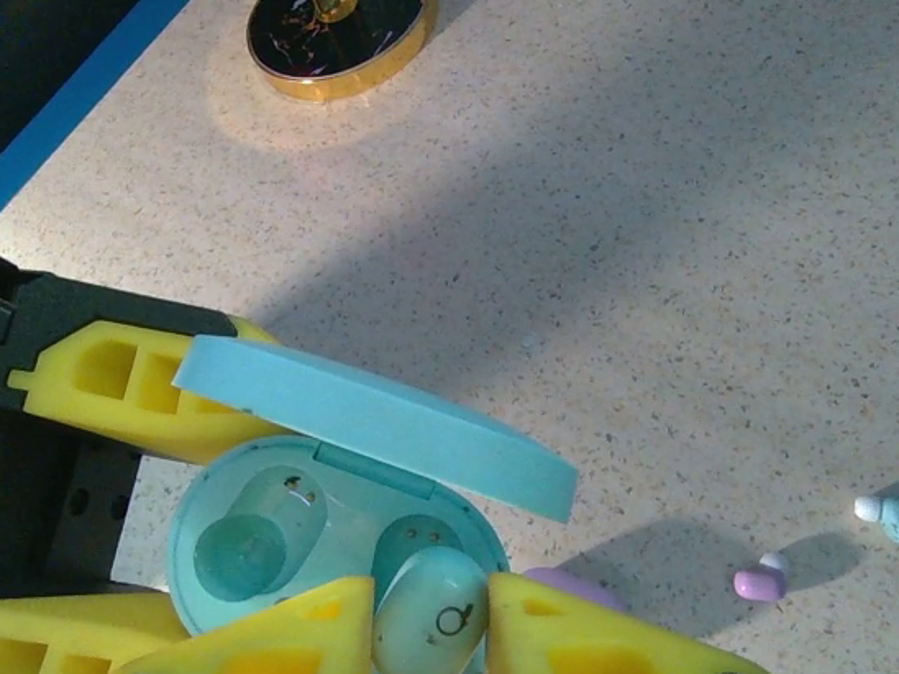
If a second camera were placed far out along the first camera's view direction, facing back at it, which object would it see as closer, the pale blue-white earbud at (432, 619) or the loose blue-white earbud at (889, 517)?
The loose blue-white earbud
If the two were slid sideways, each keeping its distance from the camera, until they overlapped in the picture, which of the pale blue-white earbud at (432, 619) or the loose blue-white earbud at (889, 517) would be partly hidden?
The loose blue-white earbud
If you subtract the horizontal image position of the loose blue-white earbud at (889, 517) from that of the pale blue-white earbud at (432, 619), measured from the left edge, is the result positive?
No
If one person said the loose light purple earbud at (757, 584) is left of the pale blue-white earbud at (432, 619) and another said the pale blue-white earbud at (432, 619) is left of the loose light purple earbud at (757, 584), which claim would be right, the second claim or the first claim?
The second claim
